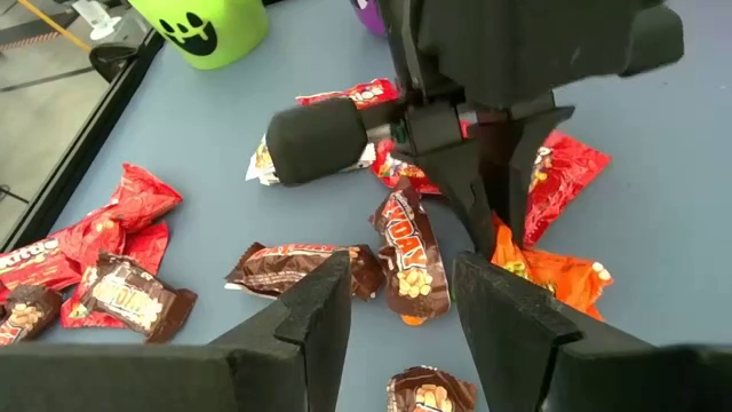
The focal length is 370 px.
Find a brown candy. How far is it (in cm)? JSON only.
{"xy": [423, 389], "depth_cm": 16.6}
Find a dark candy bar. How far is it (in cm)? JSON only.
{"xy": [418, 296], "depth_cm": 18.8}
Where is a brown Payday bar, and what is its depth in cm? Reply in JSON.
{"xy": [126, 293], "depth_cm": 24.9}
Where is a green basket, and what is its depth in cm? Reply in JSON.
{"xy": [214, 29], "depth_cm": 38.8}
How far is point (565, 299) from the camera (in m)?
0.17
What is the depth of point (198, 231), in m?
0.29
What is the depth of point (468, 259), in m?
0.10
